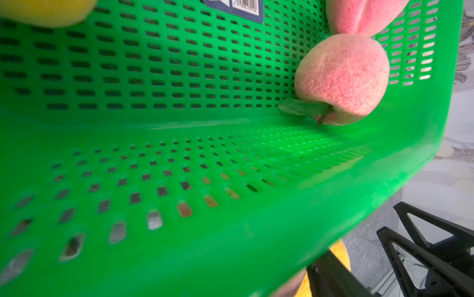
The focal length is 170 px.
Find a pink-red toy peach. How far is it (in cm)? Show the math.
Location: (341, 76)
Edges: (319, 42), (369, 113)
Apparent span = √((369 − 319)² + (113 − 42)²) = 87 px
True span ≈ 6.5 cm
Distance = focal length × true span / apparent span = 170 × 6.5 / 87 = 12.7 cm
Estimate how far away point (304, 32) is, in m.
0.162
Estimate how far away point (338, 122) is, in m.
0.149
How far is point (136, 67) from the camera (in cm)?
9.6
